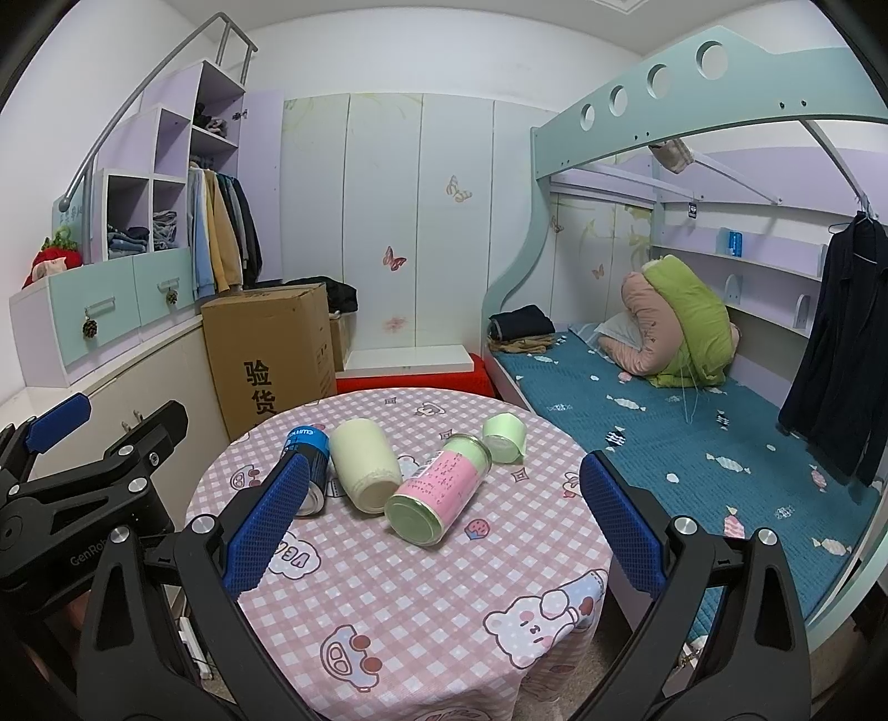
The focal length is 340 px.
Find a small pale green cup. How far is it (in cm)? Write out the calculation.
Position in the image: (504, 437)
Edges: (503, 412), (503, 463)
Apparent span = 463 - 412 = 51 px
True span ≈ 7.2 cm
Distance from the camera = focal length × true span / apparent span = 340 × 7.2 / 51 = 48.0 cm
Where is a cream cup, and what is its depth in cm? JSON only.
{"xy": [364, 463], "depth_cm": 35.8}
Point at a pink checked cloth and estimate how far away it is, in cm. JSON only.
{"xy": [433, 622], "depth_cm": 23.3}
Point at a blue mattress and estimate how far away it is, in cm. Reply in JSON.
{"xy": [694, 444], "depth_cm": 88.8}
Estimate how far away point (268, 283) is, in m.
1.650
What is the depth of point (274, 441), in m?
0.498
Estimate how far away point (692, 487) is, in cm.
70.6
